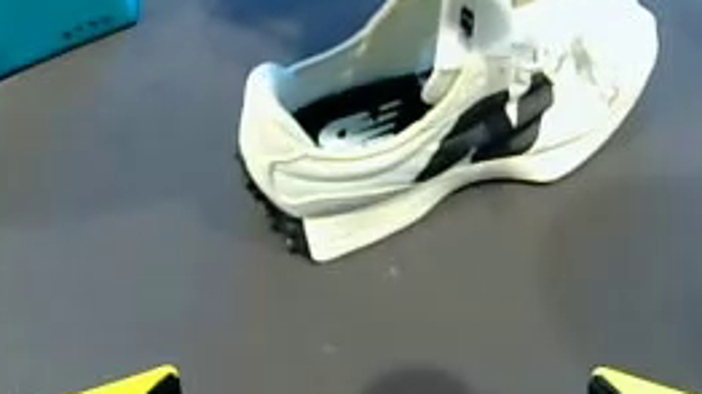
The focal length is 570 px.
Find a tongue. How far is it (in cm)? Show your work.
Position in the image: (475, 22)
Opposite edges: (438, 27), (510, 34)
Apparent span = √((510 − 438)² + (34 − 27)²) = 72 px
Real span ≈ 3.7 cm
Depth = focal length × real span / apparent span = 570 × 3.7 / 72 = 29.3 cm
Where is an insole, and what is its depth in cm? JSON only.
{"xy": [373, 111], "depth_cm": 34.1}
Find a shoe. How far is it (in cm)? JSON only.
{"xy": [462, 89], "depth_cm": 28.4}
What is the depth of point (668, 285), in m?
0.317
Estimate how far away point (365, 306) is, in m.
0.327
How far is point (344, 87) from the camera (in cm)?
33.3
